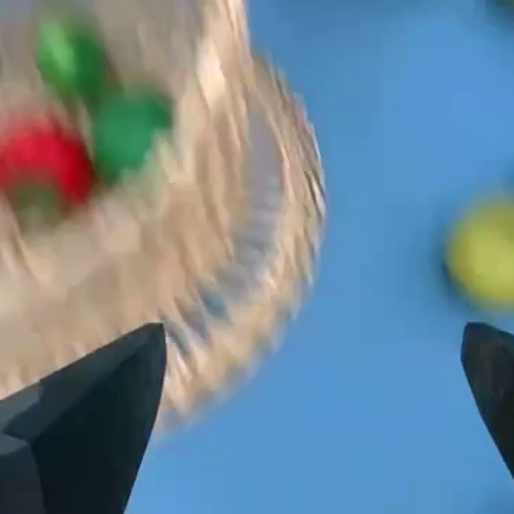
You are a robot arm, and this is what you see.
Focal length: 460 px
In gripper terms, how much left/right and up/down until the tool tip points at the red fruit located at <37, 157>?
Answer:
Left 6.6 in / up 0.6 in.
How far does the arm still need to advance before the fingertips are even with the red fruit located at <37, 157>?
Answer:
8.5 in.
